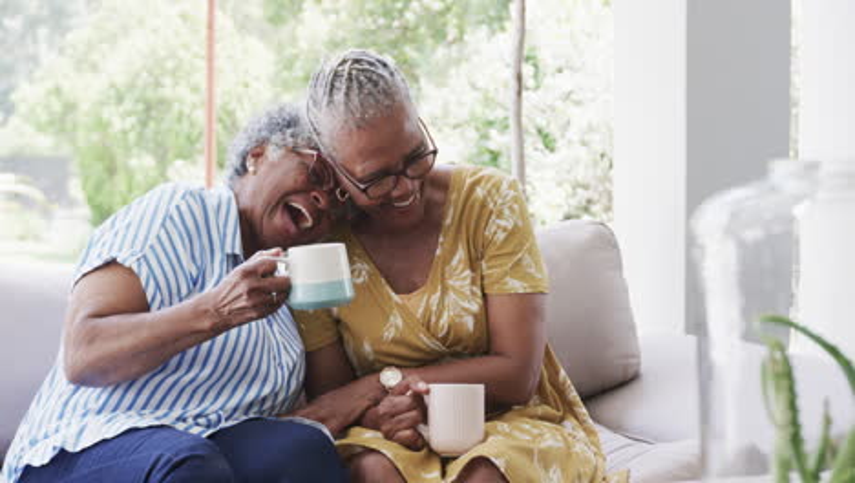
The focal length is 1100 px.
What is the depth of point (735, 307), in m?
0.928
